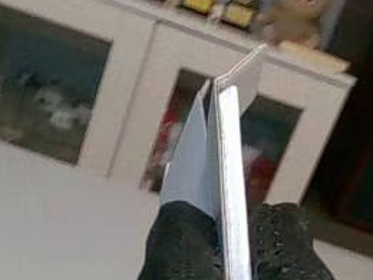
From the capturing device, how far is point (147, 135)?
1020 millimetres

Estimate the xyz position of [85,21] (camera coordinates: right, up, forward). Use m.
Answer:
(-0.167, 0.196, 0.978)

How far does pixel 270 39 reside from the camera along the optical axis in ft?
3.922

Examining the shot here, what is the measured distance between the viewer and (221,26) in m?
1.173

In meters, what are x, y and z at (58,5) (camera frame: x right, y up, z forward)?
(-0.211, 0.221, 0.974)

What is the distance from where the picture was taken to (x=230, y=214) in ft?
0.270

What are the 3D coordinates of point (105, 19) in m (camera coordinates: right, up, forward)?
(-0.133, 0.198, 0.976)

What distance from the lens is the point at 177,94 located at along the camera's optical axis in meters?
1.004

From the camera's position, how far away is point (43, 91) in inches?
40.03

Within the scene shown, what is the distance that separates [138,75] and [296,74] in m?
0.264

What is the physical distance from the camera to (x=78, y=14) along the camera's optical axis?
38.43 inches

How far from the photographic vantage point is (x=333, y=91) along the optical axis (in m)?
0.981

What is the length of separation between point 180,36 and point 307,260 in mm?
920

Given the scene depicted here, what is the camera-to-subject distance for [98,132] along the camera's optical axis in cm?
102.5
